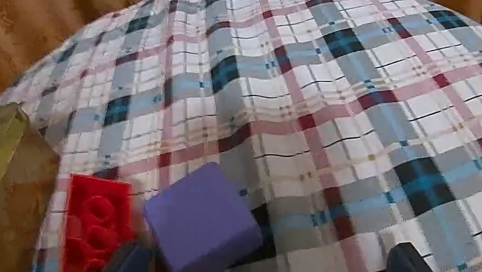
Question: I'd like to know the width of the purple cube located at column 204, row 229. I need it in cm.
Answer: approx. 3.7 cm

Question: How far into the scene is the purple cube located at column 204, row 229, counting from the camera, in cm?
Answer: approx. 11.9 cm

